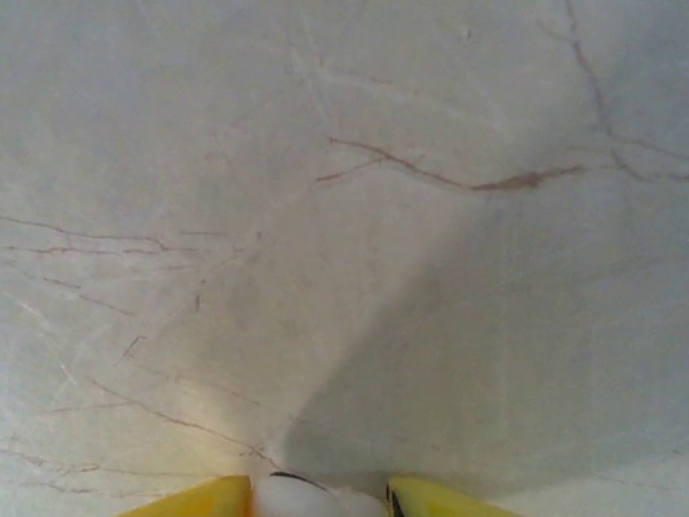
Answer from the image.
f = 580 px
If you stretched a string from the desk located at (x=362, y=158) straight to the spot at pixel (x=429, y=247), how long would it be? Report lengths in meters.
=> Estimated: 0.014 meters.
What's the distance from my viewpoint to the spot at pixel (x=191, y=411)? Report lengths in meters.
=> I'd estimate 0.087 meters.
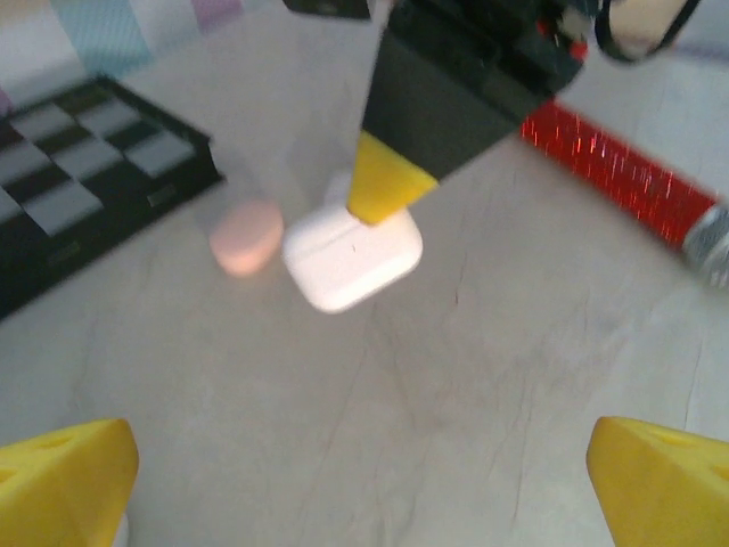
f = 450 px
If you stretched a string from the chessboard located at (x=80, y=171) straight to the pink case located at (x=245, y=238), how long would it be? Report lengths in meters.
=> Estimated: 0.147 meters.
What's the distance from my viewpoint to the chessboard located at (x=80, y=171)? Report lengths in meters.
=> I'd estimate 0.337 meters.
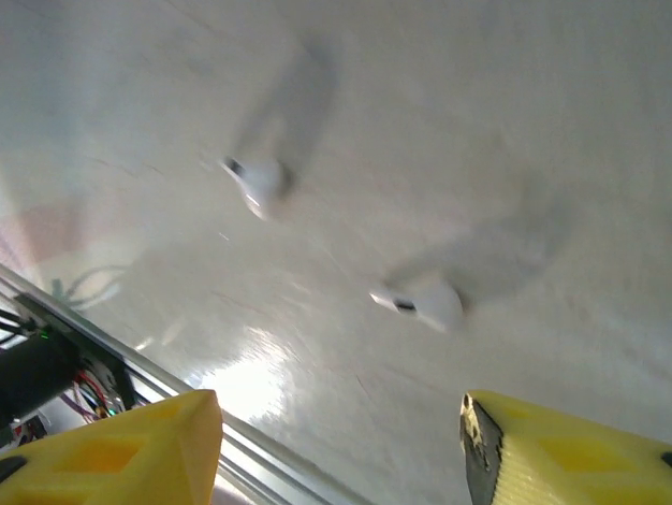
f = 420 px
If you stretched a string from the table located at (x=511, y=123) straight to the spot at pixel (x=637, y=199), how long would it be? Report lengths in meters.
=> Estimated: 0.033 meters.
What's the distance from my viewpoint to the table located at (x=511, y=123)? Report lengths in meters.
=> I'd estimate 0.103 meters.
